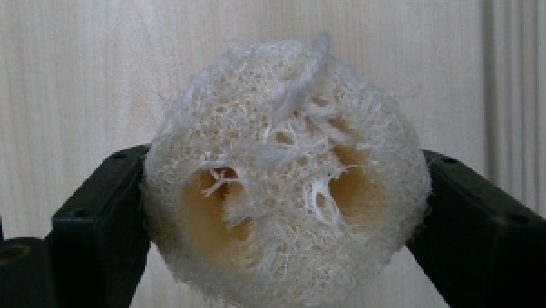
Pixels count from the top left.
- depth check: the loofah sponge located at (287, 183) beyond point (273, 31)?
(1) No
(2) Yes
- (1)
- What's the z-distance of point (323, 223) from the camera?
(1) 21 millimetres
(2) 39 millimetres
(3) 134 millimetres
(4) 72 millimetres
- (4)
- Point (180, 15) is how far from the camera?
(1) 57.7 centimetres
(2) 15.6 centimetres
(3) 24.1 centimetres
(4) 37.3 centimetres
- (2)
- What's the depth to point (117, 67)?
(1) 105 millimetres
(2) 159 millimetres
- (2)
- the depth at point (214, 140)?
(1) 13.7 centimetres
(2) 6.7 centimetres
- (2)
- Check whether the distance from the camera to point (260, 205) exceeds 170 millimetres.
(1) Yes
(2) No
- (2)
